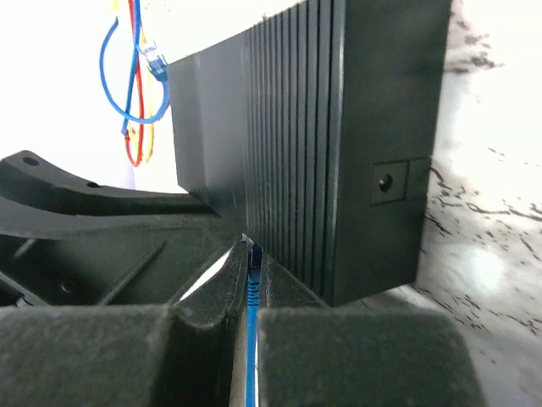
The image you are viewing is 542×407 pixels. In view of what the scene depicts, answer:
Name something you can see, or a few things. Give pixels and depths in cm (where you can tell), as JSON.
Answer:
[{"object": "blue cable", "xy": [251, 297]}, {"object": "switch", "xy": [339, 144], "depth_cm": 6.4}]

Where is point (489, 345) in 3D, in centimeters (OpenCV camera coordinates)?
(4.7, 3.1, 7.2)

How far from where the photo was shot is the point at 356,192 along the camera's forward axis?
0.068 meters

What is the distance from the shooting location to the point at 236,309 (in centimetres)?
7.6

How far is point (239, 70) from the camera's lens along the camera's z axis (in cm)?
9.8

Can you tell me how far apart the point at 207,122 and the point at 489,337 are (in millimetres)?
112

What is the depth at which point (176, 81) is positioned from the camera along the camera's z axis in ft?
0.525

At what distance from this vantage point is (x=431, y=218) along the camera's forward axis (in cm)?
8.0

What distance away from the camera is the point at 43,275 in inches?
5.57

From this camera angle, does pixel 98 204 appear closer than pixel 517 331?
No

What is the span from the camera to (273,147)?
0.087 metres

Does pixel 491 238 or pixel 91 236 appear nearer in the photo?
pixel 491 238

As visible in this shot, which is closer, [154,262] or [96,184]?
[154,262]

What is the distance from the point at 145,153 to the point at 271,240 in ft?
1.316

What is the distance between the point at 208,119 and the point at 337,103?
0.077 metres

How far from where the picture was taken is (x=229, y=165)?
0.117 metres

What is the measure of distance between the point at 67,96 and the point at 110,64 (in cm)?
8.9

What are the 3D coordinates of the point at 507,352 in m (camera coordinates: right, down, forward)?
(0.049, 0.031, 0.069)
